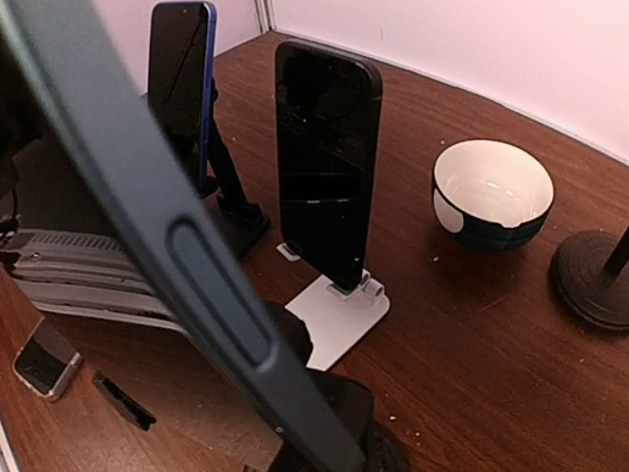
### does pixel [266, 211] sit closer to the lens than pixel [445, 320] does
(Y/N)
N

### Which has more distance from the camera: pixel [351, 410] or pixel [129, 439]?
pixel [129, 439]

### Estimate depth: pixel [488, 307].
32.5 cm

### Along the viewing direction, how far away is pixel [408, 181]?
43.8 cm

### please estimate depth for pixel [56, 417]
29.5 cm

